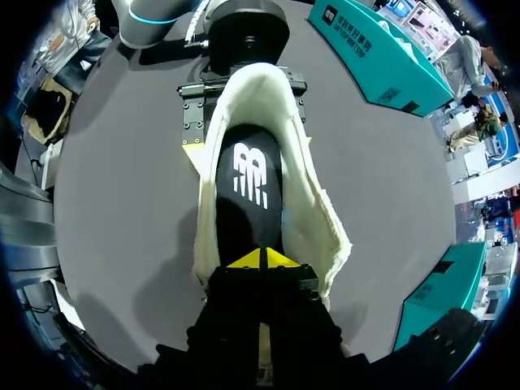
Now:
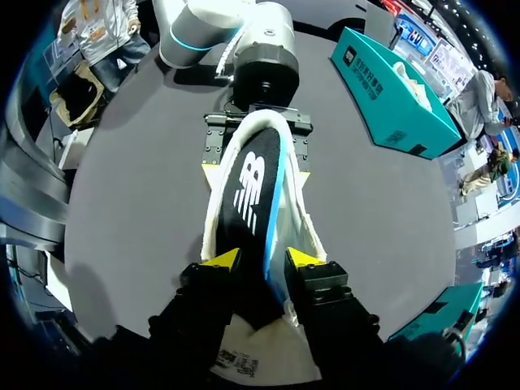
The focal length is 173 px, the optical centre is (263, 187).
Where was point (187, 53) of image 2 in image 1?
[150, 29]
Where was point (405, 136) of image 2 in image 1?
[398, 93]
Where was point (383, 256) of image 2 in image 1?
[391, 218]
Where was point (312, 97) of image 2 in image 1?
[295, 58]
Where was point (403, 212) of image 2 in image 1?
[404, 171]
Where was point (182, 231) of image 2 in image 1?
[175, 228]
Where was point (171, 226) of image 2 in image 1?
[162, 224]
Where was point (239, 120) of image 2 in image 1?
[220, 87]
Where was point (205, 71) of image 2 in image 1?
[173, 45]
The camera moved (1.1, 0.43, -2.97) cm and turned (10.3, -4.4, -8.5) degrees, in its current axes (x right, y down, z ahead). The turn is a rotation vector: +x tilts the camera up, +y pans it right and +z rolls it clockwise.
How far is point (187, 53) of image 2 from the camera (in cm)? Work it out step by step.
In image 1: (150, 29)
Lens distortion: too large to triangulate
Depth by eye ≈ 21.2 cm
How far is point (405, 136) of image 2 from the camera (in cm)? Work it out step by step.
In image 1: (398, 93)
Lens distortion: too large to triangulate
Depth by eye ≈ 25.4 cm
